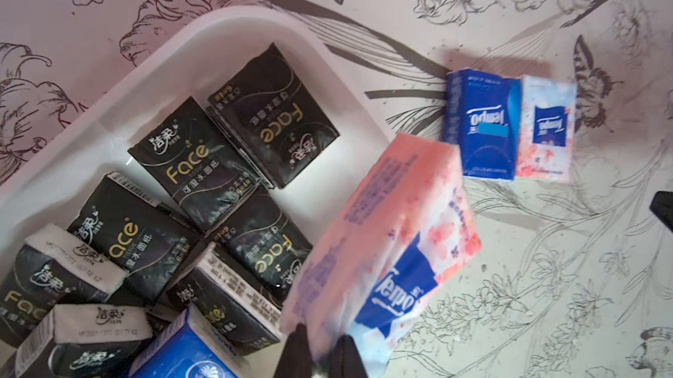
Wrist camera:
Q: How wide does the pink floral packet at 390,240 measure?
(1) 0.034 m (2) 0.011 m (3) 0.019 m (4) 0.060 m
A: 1
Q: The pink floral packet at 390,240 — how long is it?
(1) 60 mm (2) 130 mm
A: 1
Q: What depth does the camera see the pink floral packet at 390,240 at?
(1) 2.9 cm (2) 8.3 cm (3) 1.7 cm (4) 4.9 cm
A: 2
